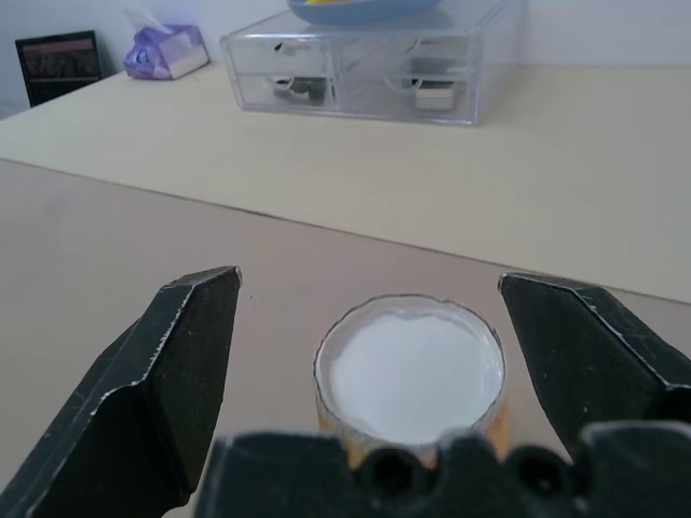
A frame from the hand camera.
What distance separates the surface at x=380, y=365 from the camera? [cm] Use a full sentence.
From the lens, the surface at x=380, y=365 is about 12.5 cm away.

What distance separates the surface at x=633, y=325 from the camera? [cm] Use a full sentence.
From the lens, the surface at x=633, y=325 is about 6.6 cm away.

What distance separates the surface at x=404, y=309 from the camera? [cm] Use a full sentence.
From the lens, the surface at x=404, y=309 is about 14.0 cm away.

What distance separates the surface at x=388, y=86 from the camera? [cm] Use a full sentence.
From the lens, the surface at x=388, y=86 is about 47.2 cm away.

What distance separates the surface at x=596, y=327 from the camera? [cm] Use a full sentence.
From the lens, the surface at x=596, y=327 is about 6.8 cm away.

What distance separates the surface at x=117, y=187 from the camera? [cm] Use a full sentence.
From the lens, the surface at x=117, y=187 is about 45.0 cm away.

